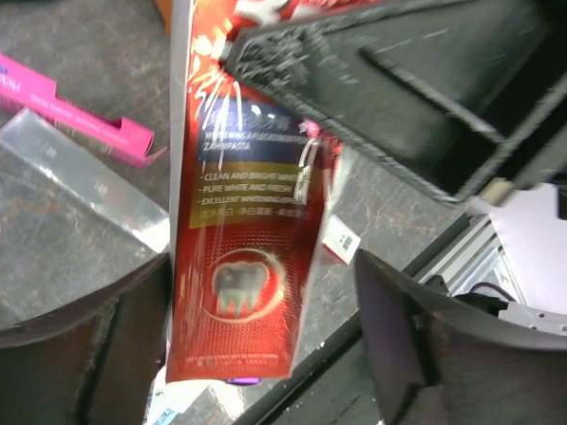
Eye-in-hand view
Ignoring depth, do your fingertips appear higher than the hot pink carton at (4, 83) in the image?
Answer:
No.
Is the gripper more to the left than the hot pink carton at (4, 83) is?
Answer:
No
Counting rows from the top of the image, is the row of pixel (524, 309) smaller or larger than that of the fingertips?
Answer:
The row number is larger for pixel (524, 309).
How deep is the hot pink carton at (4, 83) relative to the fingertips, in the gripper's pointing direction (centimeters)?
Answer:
20.9 centimeters from the fingertips.
